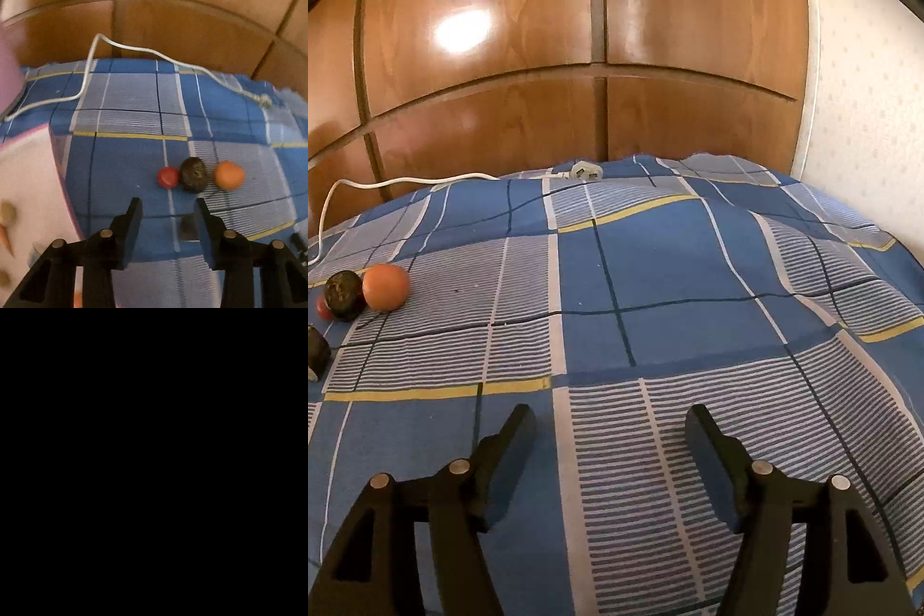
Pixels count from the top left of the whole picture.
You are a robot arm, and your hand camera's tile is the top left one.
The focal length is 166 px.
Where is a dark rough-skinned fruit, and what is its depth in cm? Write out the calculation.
Pixel: (193, 175)
Edge pixels: (193, 157), (193, 193)
Span in pixels = 193 - 157 = 36 px
Real span ~ 4.2 cm
Depth = focal length * real span / span in pixels = 166 * 4.2 / 36 = 19.4 cm
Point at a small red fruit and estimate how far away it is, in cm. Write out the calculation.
Pixel: (167, 176)
Edge pixels: (166, 189), (168, 166)
Span in pixels = sqrt((168 - 166)**2 + (189 - 166)**2) = 23 px
Real span ~ 2.6 cm
Depth = focal length * real span / span in pixels = 166 * 2.6 / 23 = 18.8 cm
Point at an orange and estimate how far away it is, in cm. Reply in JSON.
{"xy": [229, 175], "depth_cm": 19.2}
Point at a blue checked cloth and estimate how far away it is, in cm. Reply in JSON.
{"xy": [120, 164], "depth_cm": 20.0}
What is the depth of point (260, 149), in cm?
26.9
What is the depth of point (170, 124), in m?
0.25
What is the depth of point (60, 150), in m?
0.19
